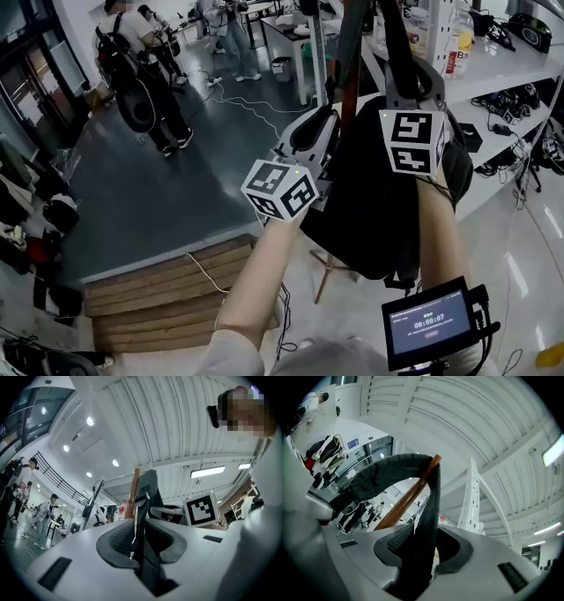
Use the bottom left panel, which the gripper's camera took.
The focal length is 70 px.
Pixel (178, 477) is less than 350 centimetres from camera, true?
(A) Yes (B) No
(A)
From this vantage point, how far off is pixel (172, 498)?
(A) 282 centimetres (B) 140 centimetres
(A)
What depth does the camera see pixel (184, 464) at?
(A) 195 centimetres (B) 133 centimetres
(B)
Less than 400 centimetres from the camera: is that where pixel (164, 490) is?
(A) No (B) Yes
(B)
